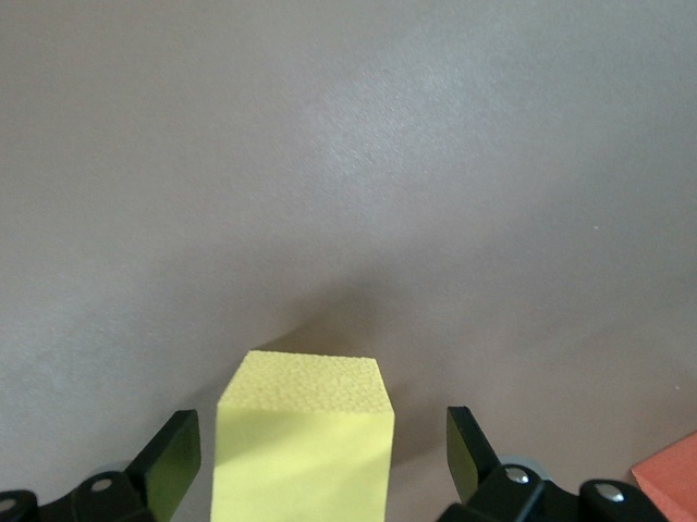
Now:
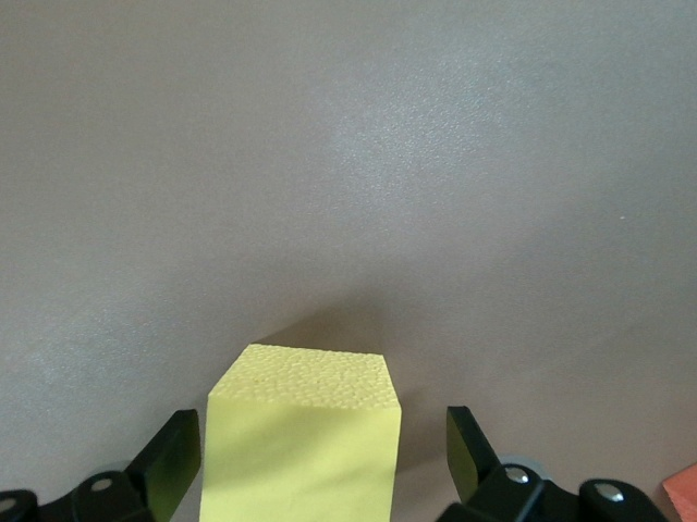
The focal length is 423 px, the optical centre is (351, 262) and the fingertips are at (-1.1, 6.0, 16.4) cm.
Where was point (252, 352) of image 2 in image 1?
[253, 360]
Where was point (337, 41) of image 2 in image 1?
[321, 45]
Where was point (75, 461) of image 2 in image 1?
[74, 461]
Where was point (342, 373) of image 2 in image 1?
[338, 378]
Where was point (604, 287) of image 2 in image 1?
[585, 285]
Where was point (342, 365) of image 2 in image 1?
[338, 370]
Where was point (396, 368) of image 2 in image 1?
[386, 364]
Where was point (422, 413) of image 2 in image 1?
[410, 407]
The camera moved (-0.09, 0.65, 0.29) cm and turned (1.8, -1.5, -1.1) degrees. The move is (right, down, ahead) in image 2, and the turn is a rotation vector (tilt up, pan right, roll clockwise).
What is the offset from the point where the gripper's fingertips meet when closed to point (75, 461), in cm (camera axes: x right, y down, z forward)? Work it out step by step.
Same point in image 1: (74, 461)
Lens distortion: small
Without the rotation = (74, 461) rotated by (-1.8, 1.5, 1.1) degrees = (82, 469)
Parallax in y = 469 − 461 = 8 px, too small to triangulate
Depth by eye ≈ 18.8 cm
Right of the camera ≈ -12.4 cm
Down from the camera ≈ 9.0 cm
From the fingertips = (right, down, depth) − fingertips = (-12.4, 9.0, 18.8) − (-1.1, 6.0, 16.4) = (-11.3, 3.0, 2.4) cm
Between the fingers? no
